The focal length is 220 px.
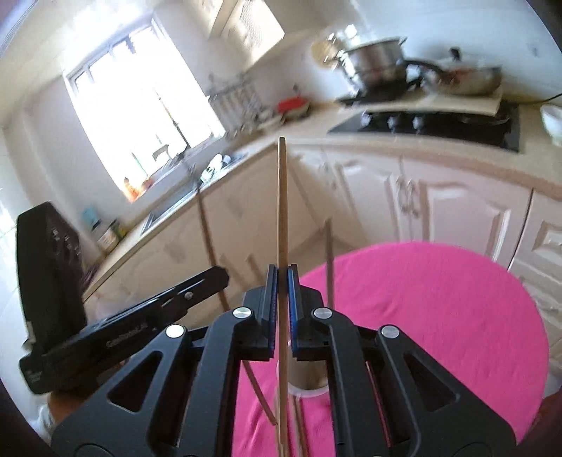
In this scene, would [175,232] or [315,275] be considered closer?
[315,275]

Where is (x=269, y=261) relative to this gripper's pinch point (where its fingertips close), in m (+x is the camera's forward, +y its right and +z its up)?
(1.320, -0.093, -0.269)

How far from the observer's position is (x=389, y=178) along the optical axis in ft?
2.132

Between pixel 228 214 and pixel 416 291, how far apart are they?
106.8 centimetres

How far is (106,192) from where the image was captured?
4.113 ft

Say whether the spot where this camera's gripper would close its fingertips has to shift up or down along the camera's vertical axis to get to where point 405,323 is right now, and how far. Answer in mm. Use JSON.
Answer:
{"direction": "down", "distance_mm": 127}

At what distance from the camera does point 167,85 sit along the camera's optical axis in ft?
4.416

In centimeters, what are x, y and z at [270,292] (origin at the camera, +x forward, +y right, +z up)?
(9.4, -0.6, -3.5)

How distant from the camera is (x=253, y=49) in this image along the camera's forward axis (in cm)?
113.5

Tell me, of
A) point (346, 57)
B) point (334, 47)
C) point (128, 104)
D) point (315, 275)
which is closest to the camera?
point (315, 275)

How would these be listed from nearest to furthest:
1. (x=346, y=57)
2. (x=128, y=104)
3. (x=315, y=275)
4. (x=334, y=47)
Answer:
(x=315, y=275), (x=346, y=57), (x=334, y=47), (x=128, y=104)

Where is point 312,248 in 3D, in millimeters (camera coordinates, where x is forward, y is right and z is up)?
(1545, 213, -226)

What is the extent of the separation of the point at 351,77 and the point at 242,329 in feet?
2.983

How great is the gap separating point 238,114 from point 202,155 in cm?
43.5

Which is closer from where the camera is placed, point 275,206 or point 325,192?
point 325,192

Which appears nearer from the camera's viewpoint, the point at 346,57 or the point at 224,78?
the point at 346,57

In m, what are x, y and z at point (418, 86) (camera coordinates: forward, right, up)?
(0.647, 0.566, 0.542)

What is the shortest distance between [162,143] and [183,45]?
2.801 ft

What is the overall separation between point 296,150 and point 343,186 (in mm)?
321

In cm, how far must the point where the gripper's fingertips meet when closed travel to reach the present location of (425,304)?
28.2

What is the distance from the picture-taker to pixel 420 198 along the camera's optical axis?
0.570 m

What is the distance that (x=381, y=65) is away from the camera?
579mm

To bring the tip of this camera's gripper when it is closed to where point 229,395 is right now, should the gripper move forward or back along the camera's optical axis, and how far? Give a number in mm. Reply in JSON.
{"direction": "back", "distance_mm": 85}

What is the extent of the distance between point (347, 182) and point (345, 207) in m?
0.196

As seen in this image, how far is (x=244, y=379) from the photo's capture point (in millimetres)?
298

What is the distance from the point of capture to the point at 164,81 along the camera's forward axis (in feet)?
4.322

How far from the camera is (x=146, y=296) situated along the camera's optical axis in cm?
109.1
